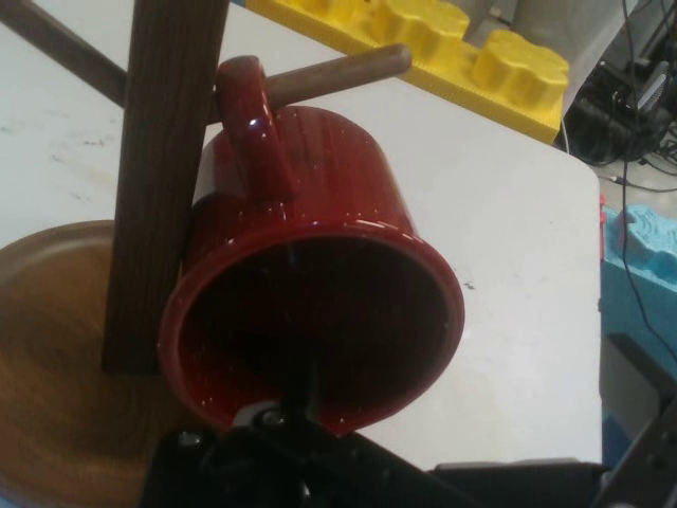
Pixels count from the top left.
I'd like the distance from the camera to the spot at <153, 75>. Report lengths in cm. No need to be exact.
I'd say 17 cm.
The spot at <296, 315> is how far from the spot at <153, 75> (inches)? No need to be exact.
Approximately 5 in.
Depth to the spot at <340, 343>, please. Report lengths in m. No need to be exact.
About 0.26 m.
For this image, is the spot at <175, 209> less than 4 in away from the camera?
no
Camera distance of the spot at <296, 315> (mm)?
It's 268 mm away.
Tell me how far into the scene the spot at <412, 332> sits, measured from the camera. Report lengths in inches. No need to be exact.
Somewhere near 9 in.
